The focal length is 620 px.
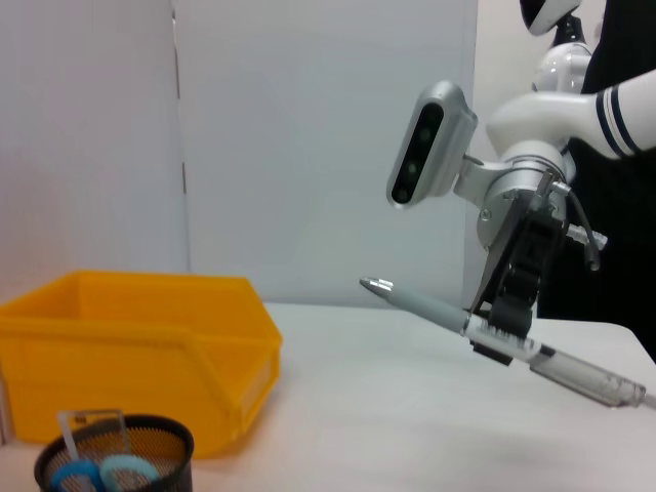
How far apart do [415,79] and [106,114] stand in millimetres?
388

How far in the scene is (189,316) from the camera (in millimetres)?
606

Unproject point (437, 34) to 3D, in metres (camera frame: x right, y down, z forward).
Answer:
(0.148, -0.273, 0.802)

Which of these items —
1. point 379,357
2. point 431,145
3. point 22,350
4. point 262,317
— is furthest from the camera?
point 379,357

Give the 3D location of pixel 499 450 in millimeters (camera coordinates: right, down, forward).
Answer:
(147, 166, 516)

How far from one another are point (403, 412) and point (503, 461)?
0.106 m

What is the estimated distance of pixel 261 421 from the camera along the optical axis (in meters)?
0.569

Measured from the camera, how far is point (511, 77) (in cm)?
234.2

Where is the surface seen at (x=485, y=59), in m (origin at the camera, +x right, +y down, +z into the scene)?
(0.612, -0.703, 2.343)

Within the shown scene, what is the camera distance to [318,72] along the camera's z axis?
82.5 cm

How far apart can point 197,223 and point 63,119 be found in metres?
0.307

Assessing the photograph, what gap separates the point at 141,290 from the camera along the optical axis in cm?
61.0

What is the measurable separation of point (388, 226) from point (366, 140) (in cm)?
12.1

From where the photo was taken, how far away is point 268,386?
0.569m

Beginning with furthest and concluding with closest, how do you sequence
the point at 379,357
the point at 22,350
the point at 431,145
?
the point at 379,357
the point at 22,350
the point at 431,145

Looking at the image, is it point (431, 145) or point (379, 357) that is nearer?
point (431, 145)

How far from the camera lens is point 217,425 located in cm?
49.1

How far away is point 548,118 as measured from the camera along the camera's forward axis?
18.16 inches

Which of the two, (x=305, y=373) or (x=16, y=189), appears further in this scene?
(x=305, y=373)

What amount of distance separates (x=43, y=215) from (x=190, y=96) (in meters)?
0.324

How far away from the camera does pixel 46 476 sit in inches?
12.86

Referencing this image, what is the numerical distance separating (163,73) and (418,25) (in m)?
0.332

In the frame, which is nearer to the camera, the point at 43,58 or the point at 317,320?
the point at 43,58
